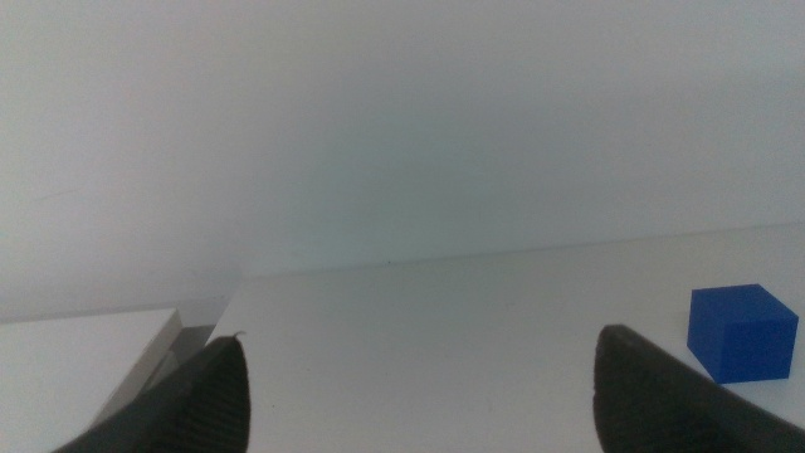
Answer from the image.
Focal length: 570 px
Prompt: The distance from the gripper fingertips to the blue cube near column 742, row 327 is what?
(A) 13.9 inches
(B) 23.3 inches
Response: (A) 13.9 inches

